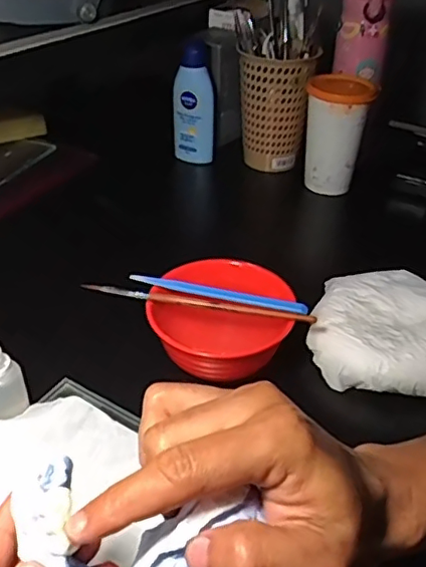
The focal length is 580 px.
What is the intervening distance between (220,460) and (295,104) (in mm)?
525

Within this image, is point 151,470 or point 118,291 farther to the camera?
point 118,291

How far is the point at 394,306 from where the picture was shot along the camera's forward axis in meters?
0.455

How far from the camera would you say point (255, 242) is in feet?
2.369

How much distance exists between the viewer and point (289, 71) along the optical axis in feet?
2.077

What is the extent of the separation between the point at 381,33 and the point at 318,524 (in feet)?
1.881

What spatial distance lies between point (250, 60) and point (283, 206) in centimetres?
17.5

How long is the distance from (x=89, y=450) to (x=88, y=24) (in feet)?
1.386

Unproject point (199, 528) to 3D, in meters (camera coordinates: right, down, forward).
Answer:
(-0.005, 0.095, 0.230)

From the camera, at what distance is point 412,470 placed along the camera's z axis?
28.4 cm

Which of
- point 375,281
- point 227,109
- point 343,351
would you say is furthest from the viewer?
point 227,109

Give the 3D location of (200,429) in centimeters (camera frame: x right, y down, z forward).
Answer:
(-0.5, 6.2, 25.2)

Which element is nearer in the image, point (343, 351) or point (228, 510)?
point (228, 510)

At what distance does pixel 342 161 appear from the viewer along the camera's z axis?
0.639 meters

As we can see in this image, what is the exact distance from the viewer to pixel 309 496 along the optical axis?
0.231m

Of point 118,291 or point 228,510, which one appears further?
point 118,291

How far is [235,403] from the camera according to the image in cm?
25.5

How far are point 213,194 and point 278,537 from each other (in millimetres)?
559

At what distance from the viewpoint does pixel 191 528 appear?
0.230 meters

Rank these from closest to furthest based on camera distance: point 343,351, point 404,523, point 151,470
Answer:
point 151,470 < point 404,523 < point 343,351

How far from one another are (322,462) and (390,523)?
59 mm

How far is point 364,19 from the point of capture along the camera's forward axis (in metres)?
0.621

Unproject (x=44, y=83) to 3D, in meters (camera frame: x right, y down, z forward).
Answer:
(-0.235, -0.280, 0.804)
